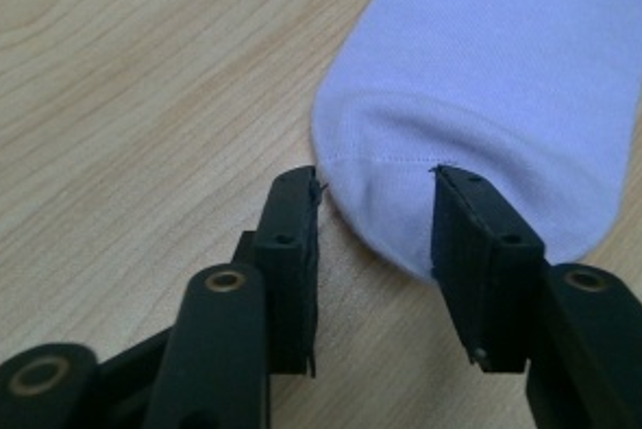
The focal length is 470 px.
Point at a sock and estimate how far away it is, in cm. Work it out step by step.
Pixel: (484, 75)
Endpoints: (359, 22), (632, 119)
Span in the image = √((632 − 359)² + (119 − 22)²) = 290 px
True span ≈ 8.3 cm
Depth = focal length × true span / span in the image = 470 × 8.3 / 290 = 13.5 cm
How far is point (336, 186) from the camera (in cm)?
11.4
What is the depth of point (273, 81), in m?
0.131
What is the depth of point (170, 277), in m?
0.109
